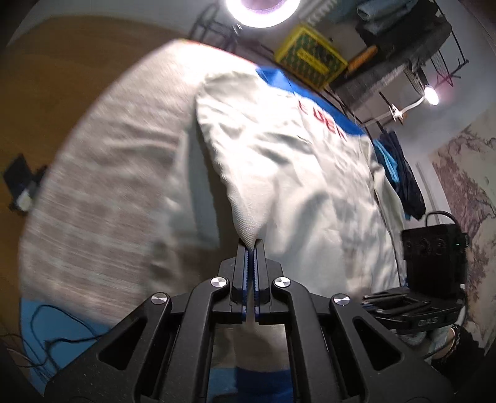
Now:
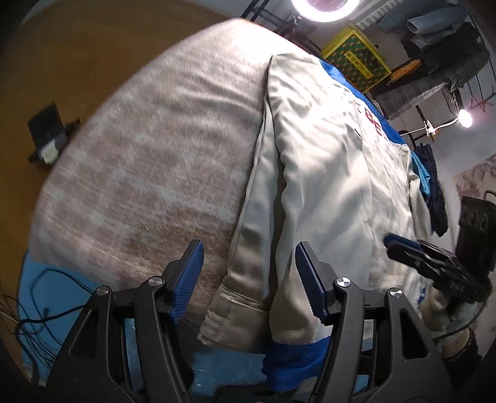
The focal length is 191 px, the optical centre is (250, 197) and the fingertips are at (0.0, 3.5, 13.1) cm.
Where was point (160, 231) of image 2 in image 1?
[101, 270]
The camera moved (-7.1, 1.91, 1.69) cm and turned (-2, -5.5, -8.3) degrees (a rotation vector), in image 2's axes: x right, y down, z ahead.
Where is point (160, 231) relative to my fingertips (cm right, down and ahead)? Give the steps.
In image 1: (101, 270)
Lens distortion: too large to triangulate
Depth by eye: about 13.1 cm
Right of the camera: about -6.8 cm
Down from the camera: about 2.6 cm
Offset = (right, down, depth) - fingertips = (-6.8, 2.6, 13.1) - (0.0, 3.5, 13.1) = (-6.8, -0.9, 0.0) cm
Between the fingers? no
